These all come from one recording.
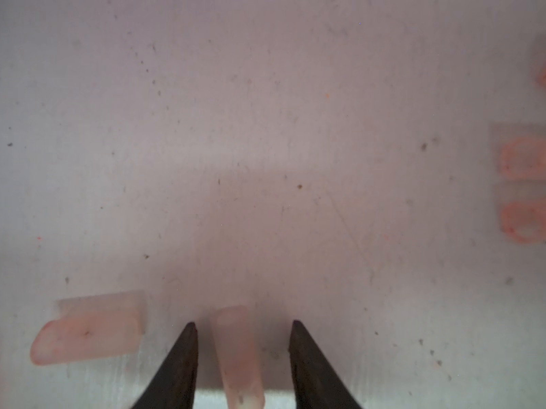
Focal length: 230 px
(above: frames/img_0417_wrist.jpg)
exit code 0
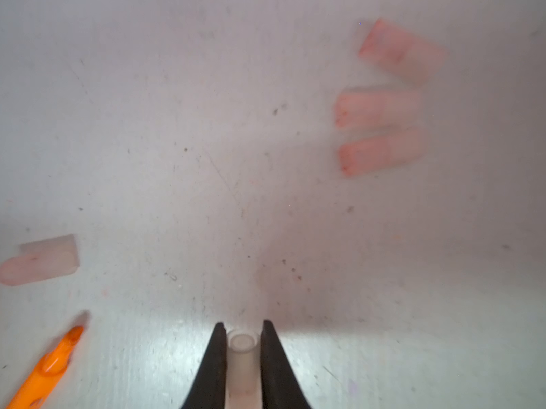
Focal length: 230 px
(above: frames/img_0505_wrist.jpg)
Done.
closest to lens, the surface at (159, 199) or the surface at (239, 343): The surface at (239, 343).
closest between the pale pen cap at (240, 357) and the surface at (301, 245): The pale pen cap at (240, 357).
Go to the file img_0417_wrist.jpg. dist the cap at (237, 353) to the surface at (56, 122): 4.7 inches.
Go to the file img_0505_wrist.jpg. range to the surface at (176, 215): 4.8 inches.
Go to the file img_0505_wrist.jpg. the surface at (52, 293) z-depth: 4.6 inches.
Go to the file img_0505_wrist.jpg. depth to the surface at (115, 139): 4.7 inches.
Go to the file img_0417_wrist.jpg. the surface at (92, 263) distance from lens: 3.4 inches.
